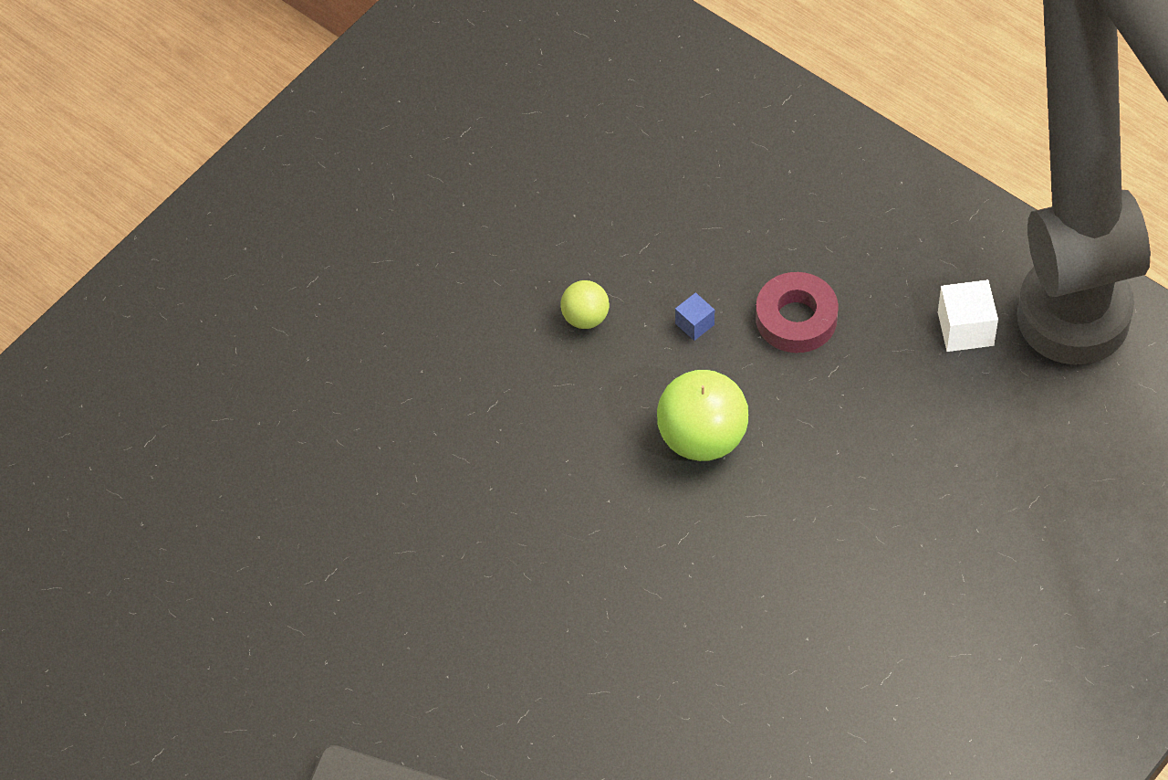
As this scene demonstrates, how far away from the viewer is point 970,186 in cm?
249.2

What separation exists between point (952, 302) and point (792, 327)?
13.1 centimetres

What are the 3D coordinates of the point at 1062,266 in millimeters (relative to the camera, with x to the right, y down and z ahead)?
(373, -96, 2288)

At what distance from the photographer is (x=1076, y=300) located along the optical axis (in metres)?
2.346

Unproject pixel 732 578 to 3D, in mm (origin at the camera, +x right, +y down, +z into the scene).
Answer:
(116, 148, 2301)

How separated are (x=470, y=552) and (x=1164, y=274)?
143.0 cm

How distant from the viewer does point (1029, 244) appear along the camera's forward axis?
234.9 cm

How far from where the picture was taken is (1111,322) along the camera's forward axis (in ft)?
7.788

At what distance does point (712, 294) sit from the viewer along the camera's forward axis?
8.013 feet

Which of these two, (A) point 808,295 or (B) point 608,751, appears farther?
(A) point 808,295

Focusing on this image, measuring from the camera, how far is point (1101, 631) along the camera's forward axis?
2267 millimetres

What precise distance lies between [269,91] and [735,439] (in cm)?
150.4

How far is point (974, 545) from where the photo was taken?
7.579 feet

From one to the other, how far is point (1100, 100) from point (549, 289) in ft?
1.629

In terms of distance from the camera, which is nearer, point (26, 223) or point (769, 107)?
point (769, 107)

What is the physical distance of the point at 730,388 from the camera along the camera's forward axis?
7.617 ft
